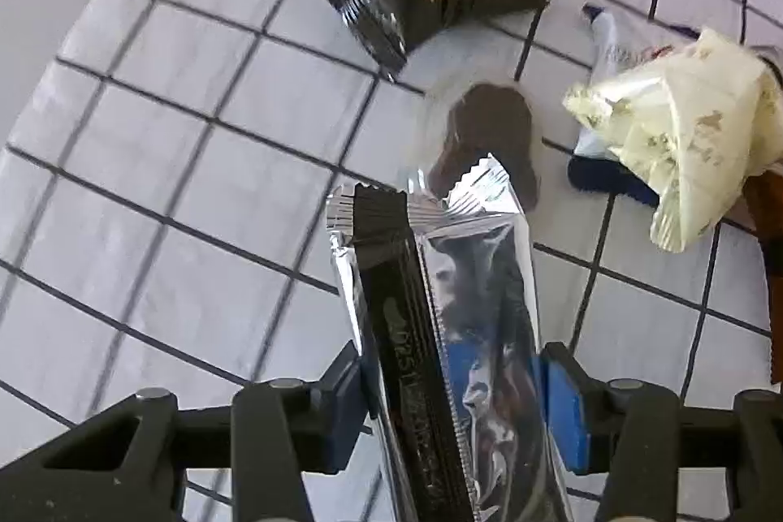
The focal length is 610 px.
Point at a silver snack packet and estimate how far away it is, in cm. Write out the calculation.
Location: (437, 282)
Edge pixels: (365, 370), (539, 337)
Size in the image = √((539 - 365)² + (370 - 337)²) = 177 px
Physical size ≈ 4.0 cm
Distance = focal length × physical size / size in the image = 610 × 4.0 / 177 = 13.8 cm
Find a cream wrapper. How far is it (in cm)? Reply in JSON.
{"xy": [698, 117], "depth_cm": 17.2}
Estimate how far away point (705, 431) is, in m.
0.088
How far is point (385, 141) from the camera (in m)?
0.203
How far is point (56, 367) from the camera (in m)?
0.161
